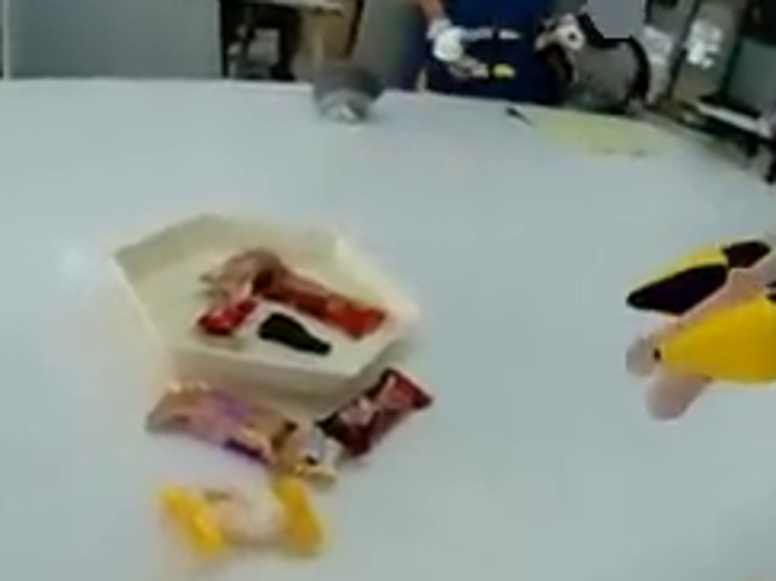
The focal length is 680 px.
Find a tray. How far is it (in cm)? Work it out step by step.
Location: (164, 266)
Edges: (130, 291), (408, 332)
Size in pixels = sqrt((408 - 130)^2 + (332 - 291)^2) = 281 px
Real size: about 20.1 cm
Distance = focal length * real size / size in pixels = 680 * 20.1 / 281 = 48.6 cm
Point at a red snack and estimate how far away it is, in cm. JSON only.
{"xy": [368, 413], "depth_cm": 40.1}
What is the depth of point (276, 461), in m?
0.354
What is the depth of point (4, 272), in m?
0.463
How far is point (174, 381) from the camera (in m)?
0.394
